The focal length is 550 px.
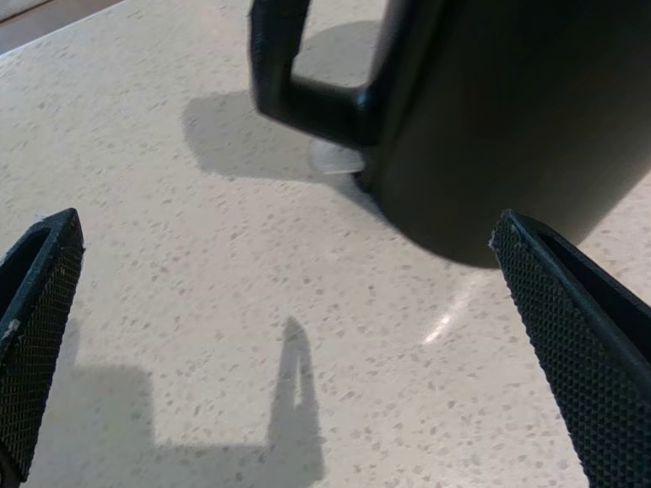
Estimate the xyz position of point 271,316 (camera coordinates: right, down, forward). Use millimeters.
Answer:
(-28, 37, 275)

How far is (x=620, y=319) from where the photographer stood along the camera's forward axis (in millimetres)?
102

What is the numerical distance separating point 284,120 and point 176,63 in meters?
0.136

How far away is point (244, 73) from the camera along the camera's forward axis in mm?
340

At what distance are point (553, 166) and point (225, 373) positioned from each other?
0.551ft

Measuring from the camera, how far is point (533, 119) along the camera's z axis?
7.82 inches

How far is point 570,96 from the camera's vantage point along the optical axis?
0.186 m

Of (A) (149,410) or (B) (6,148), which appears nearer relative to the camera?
(A) (149,410)

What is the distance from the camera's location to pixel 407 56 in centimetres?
21.2

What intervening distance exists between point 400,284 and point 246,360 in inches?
3.44

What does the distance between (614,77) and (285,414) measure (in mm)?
185

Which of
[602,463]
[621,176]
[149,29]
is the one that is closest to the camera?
[602,463]

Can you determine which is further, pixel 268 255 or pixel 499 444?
pixel 268 255

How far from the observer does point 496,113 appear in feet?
0.665

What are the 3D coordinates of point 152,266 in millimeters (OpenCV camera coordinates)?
(-93, 12, 282)

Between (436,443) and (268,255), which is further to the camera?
(268,255)

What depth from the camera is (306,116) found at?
0.248 metres

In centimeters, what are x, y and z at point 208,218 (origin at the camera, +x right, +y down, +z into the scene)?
(-6.5, -1.4, 29.6)

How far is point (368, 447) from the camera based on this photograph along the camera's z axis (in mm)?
253

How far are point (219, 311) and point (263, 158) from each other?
9.5 centimetres

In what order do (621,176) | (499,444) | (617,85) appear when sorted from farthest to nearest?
(499,444) → (621,176) → (617,85)

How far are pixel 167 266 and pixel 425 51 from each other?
0.165 meters

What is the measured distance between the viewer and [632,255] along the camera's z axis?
0.303 meters
